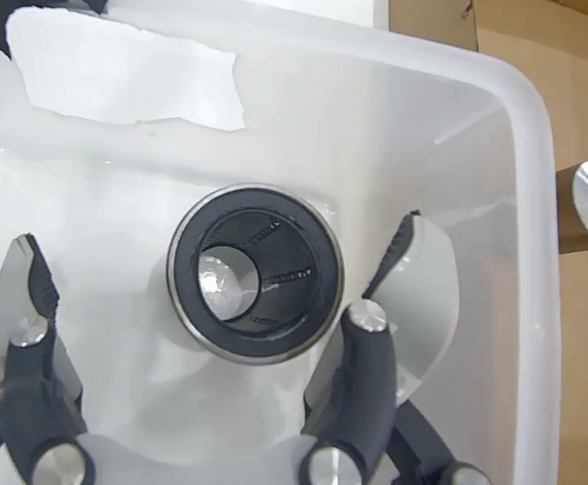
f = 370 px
- Which has more distance from the camera: pixel (218, 54) or pixel (121, 359)? Answer in JSON.
- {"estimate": "pixel (121, 359)"}
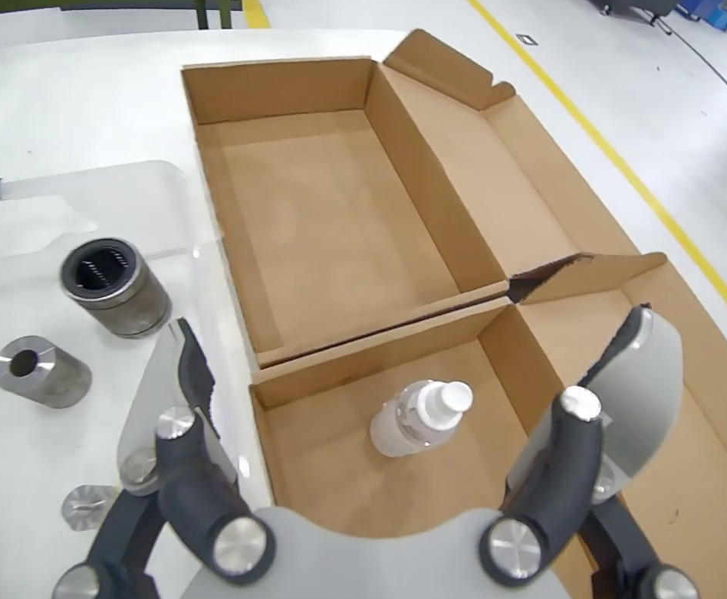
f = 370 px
- Which has more distance from the camera: pixel (631, 89) or pixel (75, 469)? Answer in JSON.
- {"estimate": "pixel (631, 89)"}
